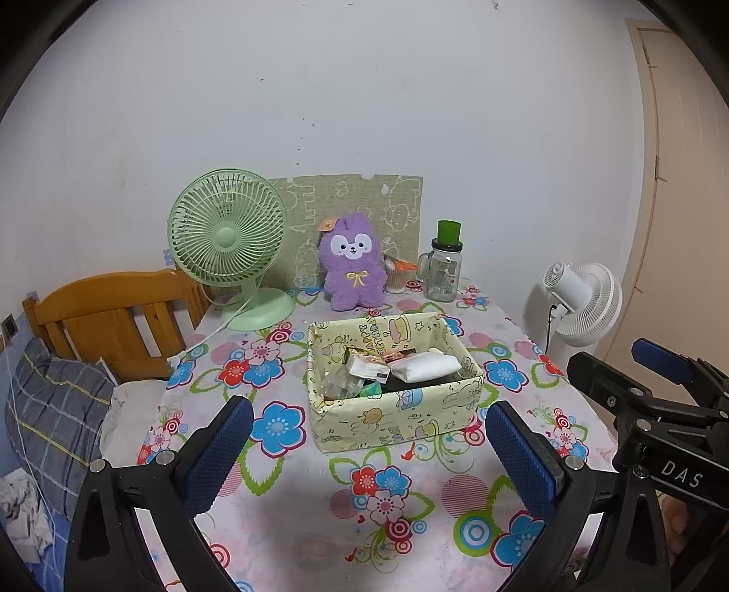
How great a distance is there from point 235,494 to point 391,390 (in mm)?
238

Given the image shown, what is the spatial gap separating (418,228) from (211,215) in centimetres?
50.2

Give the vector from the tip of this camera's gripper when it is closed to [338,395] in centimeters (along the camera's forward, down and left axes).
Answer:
(17.7, 5.3, 3.3)

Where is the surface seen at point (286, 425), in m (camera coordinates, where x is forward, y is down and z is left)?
(0.352, 0.146, 0.111)

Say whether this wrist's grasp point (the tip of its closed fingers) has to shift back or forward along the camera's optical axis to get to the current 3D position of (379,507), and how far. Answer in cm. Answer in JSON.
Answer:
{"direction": "forward", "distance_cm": 12.4}

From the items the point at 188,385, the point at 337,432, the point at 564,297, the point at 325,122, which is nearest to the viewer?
the point at 337,432

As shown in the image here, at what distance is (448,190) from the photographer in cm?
65.4

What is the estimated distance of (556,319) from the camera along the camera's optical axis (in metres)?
0.749

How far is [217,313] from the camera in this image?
601 millimetres

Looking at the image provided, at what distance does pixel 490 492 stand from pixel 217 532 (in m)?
0.314

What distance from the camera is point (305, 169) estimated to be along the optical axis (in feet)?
1.876

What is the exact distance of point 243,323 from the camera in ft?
1.794

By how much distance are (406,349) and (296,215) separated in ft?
1.384

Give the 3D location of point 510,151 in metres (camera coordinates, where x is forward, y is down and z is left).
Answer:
(0.612, -0.470, -0.403)

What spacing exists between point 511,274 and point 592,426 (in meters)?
0.602

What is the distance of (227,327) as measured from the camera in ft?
1.810

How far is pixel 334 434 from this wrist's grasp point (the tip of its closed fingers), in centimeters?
18.0

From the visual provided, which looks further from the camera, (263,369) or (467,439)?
(263,369)

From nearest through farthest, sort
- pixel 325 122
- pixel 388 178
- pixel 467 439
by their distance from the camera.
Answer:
1. pixel 467 439
2. pixel 325 122
3. pixel 388 178

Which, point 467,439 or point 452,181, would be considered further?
point 452,181

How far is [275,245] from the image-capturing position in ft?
1.558

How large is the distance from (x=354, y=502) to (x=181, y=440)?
255mm

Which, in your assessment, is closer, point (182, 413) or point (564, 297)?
point (182, 413)

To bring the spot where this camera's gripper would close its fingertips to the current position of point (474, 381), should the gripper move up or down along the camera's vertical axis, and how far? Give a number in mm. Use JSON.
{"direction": "down", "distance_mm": 36}

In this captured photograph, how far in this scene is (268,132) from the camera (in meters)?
0.505

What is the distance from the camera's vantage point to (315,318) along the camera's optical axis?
1.943 feet

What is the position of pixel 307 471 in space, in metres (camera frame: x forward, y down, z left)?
(0.292, 0.182, 0.071)
